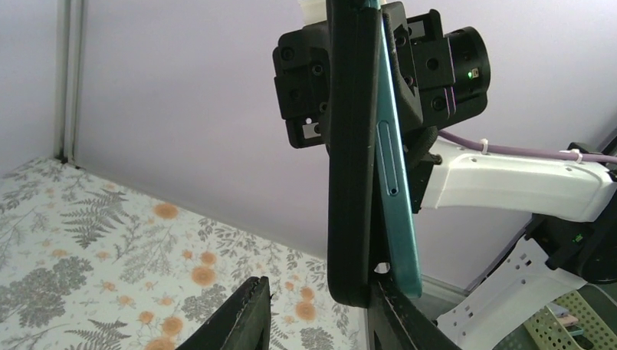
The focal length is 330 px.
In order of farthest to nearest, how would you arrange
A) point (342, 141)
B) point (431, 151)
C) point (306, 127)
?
point (431, 151)
point (306, 127)
point (342, 141)

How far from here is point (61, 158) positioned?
70.9 centimetres

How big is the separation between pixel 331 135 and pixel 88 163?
0.810m

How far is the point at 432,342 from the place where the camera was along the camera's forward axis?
2.26 inches

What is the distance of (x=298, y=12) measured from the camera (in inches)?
22.50

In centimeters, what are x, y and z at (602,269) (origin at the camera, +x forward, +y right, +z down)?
(32.9, 29.9, 9.6)

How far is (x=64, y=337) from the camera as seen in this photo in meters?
0.429

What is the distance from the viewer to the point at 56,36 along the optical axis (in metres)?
0.585

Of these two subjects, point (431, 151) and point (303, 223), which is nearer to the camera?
point (431, 151)

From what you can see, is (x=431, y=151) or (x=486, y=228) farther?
(x=486, y=228)

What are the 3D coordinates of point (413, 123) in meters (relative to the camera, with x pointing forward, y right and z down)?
(0.164, 0.052, -0.025)

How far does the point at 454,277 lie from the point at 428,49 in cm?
78.1

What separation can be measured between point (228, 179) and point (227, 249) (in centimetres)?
15.8

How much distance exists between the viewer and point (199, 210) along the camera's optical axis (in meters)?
0.718

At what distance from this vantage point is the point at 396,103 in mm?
85

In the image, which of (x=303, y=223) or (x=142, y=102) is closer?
(x=142, y=102)

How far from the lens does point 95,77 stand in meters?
0.643

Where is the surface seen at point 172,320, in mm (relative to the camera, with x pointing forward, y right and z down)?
(500, -205, 219)

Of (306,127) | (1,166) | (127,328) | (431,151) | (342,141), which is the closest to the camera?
(342,141)

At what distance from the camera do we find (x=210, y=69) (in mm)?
625

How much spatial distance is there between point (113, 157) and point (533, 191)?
0.765 m

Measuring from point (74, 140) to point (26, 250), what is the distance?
0.287 metres

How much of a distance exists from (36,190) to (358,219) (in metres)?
0.713
